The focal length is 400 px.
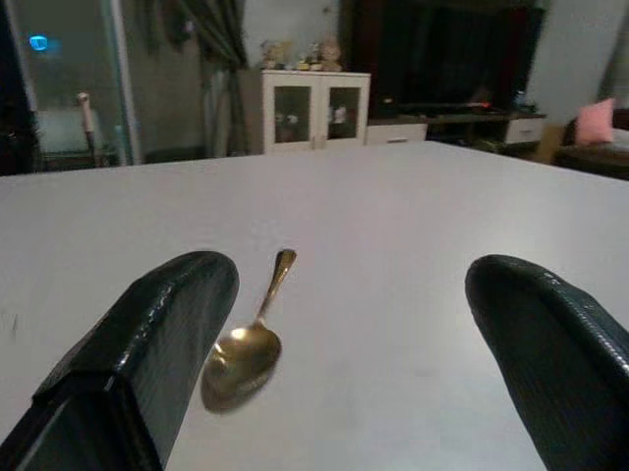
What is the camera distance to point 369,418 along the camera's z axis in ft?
0.764

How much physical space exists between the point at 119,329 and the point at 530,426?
0.080 metres

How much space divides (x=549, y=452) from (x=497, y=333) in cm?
2.5

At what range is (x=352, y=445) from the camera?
215 mm

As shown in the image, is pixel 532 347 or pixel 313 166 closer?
pixel 532 347

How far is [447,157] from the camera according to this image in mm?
968

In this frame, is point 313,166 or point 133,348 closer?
point 133,348

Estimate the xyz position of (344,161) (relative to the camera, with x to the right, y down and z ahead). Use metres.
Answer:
(0.062, -0.166, 0.902)

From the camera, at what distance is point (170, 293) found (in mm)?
72

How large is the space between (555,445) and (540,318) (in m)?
0.023

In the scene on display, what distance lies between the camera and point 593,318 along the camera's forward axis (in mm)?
68

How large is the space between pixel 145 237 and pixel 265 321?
21.5 cm

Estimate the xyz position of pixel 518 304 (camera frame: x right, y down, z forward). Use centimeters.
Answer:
(4.2, 1.5, 8.3)

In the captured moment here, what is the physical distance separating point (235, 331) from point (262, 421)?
0.076 metres

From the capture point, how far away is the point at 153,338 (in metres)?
0.064

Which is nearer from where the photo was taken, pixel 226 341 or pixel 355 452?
pixel 355 452

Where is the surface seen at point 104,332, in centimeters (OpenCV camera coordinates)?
(-3.5, 1.6, 6.5)

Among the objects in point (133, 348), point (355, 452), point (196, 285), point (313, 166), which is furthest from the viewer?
point (313, 166)

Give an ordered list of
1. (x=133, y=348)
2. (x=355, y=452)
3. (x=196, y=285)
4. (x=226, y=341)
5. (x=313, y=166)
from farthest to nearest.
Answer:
(x=313, y=166)
(x=226, y=341)
(x=355, y=452)
(x=196, y=285)
(x=133, y=348)

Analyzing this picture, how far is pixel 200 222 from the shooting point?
1.652ft

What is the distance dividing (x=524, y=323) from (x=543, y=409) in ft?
0.053

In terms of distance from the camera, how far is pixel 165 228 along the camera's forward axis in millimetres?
483

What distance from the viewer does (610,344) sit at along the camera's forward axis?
0.063 m
